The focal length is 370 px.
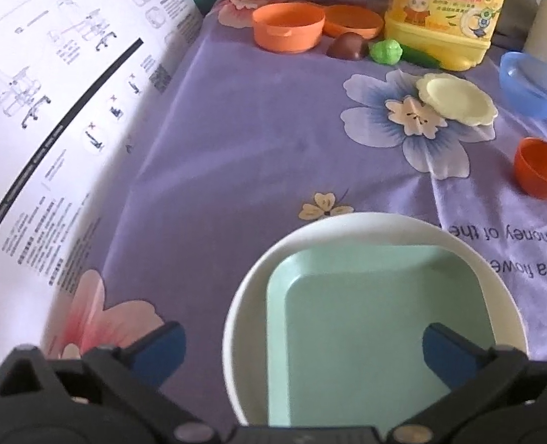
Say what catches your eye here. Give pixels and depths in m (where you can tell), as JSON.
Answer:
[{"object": "blue bowl", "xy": [534, 83], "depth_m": 0.387}, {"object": "mint-green square plate", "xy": [374, 315], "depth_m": 0.223}, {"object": "orange bowl", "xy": [544, 167]}, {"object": "white round plate", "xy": [249, 315], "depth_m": 0.218}, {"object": "pale yellow scalloped plate", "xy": [457, 100], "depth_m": 0.372}]

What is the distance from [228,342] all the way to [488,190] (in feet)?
0.832

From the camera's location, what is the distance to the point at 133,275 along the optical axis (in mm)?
259

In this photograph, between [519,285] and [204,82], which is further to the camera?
[204,82]

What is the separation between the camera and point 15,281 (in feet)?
0.781

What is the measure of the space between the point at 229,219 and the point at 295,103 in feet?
0.508

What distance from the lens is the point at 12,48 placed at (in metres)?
0.264

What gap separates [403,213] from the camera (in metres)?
0.279

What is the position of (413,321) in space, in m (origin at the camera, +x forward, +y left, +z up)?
(0.217, -0.088, -0.063)

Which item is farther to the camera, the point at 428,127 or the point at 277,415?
the point at 428,127

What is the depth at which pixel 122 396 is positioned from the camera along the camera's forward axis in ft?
0.229

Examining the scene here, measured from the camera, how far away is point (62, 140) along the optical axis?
0.990 feet

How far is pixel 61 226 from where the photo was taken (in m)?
0.285

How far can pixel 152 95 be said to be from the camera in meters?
0.418

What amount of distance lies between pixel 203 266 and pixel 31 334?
15.3 centimetres

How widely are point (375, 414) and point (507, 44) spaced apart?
588 mm

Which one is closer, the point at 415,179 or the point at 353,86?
the point at 415,179

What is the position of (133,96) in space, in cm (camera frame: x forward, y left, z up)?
(38.8, 16.1, 14.4)
